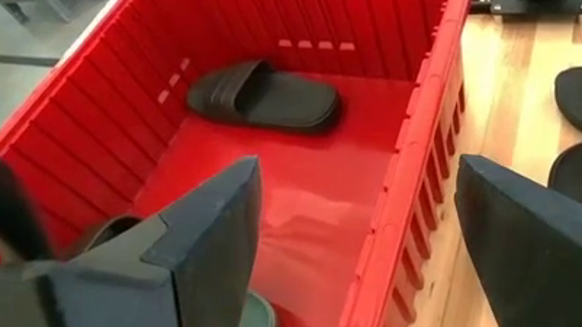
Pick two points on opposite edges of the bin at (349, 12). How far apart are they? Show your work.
True span ≈ 45.6 cm
Edges: (18, 110), (450, 154)
Span in pixels = √((450 - 18)² + (154 - 110)²) = 434 px
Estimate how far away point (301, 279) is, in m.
0.509
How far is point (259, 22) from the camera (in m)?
0.651
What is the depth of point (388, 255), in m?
0.288
